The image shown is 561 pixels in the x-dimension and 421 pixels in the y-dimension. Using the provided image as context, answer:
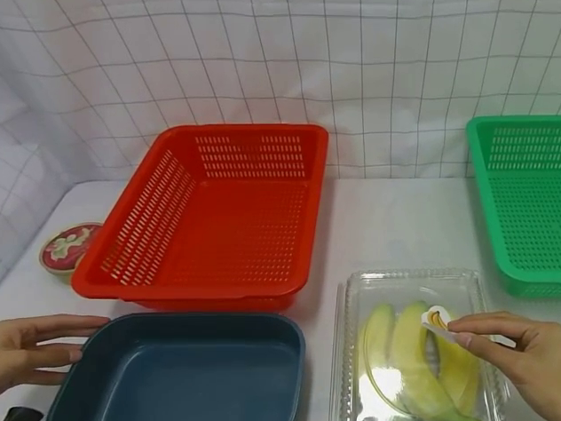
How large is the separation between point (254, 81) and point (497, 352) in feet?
1.695

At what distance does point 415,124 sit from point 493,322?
412 mm

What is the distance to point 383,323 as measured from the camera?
18.89 inches

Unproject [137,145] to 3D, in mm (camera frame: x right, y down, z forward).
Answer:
(-223, -115, 767)

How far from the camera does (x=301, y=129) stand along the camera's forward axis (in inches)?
26.97

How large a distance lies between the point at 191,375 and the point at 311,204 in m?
0.262

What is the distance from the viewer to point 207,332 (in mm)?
501

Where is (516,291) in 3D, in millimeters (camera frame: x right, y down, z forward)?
(304, 116, 500)

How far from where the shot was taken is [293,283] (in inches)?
18.77

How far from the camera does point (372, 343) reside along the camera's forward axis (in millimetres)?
464

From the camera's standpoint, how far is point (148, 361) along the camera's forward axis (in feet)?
1.672

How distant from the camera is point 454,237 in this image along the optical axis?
1.955 ft

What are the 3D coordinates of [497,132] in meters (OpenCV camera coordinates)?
(0.344, -0.141, 0.636)

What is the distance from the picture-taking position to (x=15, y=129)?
731 mm

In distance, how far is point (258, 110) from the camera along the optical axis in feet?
2.262
